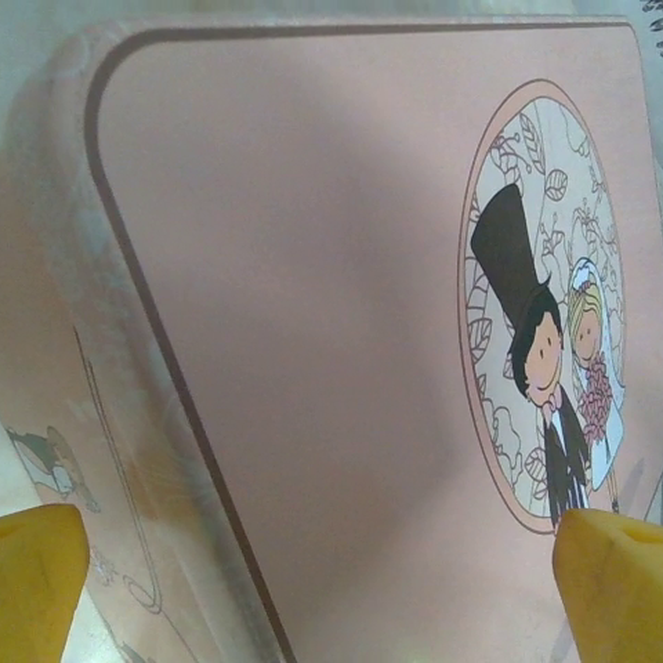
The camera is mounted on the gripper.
<question>Looking at the wrist feed, should the fingers be moved up or down to point at the tin at (339, 276)?</question>
<answer>Up.</answer>
<question>How much lateral travel brings the tool tip in line with the tin at (339, 276)?</question>
<answer>Right: 0.003m.</answer>
<question>How much more must the gripper move forward for its fingers to be level with the tin at (339, 276)?</question>
<answer>0.009m.</answer>
